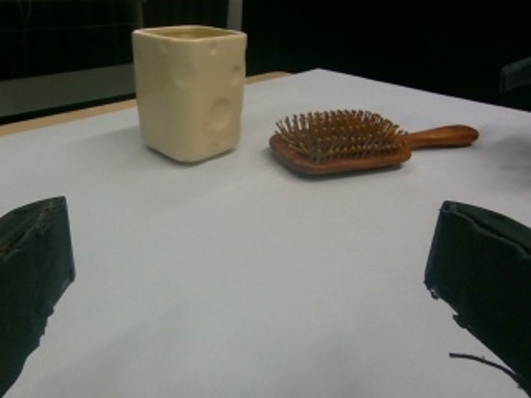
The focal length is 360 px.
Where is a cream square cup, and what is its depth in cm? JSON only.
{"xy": [188, 55], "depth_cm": 28.5}
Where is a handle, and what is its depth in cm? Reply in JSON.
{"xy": [448, 136], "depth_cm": 38.2}
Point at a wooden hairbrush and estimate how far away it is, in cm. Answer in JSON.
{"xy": [331, 141], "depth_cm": 33.1}
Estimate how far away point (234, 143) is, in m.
0.361
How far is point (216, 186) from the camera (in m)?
0.310
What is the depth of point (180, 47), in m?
0.283
